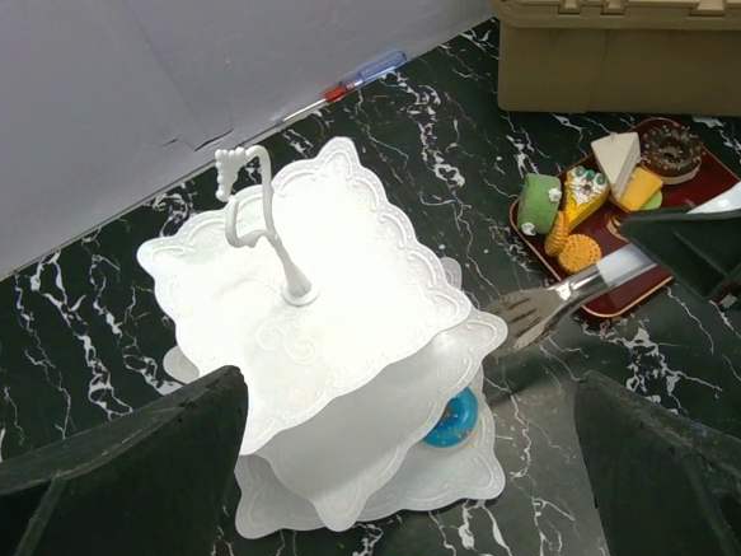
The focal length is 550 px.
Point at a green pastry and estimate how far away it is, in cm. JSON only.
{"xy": [540, 196], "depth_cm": 55.9}
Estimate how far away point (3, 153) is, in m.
0.551
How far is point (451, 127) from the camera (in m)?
0.677
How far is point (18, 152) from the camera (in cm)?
56.0
